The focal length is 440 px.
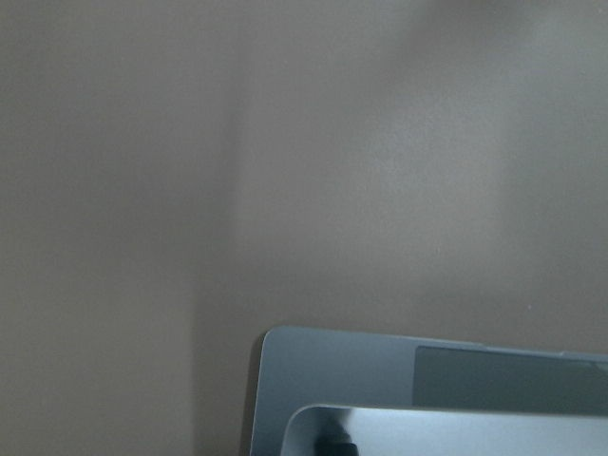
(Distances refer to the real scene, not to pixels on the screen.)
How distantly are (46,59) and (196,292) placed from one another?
0.145m

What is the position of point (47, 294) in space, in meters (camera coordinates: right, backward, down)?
(-0.128, -0.219, 0.031)

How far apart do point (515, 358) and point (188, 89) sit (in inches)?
9.67

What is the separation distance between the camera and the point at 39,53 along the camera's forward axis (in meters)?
0.230

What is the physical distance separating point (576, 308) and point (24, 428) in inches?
12.59

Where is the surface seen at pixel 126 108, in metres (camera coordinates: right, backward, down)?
(-0.095, -0.237, -0.065)

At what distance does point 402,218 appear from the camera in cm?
26.4

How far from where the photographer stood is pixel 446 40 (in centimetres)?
28.6

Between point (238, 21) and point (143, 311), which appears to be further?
point (238, 21)

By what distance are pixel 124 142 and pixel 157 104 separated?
0.027m

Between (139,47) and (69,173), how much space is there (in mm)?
79

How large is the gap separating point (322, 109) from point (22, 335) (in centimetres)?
19.8

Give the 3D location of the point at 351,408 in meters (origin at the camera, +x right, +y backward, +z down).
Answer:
(0.023, -0.219, 0.088)

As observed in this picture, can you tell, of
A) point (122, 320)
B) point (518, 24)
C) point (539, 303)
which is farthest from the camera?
point (518, 24)

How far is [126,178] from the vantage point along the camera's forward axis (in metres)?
0.233

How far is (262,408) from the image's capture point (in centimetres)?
22.9

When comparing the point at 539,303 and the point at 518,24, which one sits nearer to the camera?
the point at 539,303

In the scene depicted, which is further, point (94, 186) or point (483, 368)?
point (483, 368)

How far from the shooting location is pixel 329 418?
21.8 cm

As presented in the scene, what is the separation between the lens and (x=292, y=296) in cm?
24.5

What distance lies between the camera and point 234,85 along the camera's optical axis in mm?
251

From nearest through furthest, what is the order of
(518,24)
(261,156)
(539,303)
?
(261,156), (539,303), (518,24)

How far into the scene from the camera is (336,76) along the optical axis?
26.6cm
